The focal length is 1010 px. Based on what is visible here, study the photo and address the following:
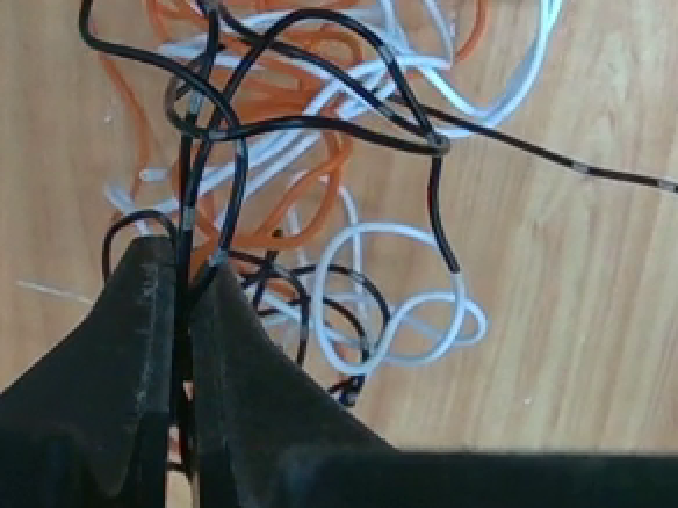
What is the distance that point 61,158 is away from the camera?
254 mm

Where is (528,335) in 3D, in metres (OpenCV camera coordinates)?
(0.047, 0.020, 0.268)

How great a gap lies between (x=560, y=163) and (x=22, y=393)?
18.2 cm

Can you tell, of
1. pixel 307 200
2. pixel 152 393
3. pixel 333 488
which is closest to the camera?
pixel 333 488

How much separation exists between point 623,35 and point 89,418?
0.185m

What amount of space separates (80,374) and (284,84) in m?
0.158

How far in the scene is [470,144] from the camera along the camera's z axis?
9.76 inches

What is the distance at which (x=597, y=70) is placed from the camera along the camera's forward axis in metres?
0.239

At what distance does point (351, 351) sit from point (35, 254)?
0.089 m

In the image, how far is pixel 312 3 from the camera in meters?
0.234

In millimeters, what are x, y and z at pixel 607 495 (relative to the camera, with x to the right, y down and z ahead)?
(9, 8, 36)

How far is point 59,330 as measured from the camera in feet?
0.905

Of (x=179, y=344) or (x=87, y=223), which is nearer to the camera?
(x=179, y=344)

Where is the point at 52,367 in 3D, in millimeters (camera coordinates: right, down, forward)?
(-28, 11, 95)

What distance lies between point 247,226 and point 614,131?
0.298ft

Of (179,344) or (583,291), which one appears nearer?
(179,344)

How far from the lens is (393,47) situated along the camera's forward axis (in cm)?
23.5

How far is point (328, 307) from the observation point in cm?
26.7

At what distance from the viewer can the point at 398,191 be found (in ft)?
0.831

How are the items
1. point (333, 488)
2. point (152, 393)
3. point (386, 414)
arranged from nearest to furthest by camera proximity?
1. point (333, 488)
2. point (152, 393)
3. point (386, 414)

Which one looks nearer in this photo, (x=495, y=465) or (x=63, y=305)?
(x=495, y=465)

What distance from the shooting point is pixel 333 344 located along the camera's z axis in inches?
10.64

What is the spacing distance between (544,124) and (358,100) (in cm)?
4.4
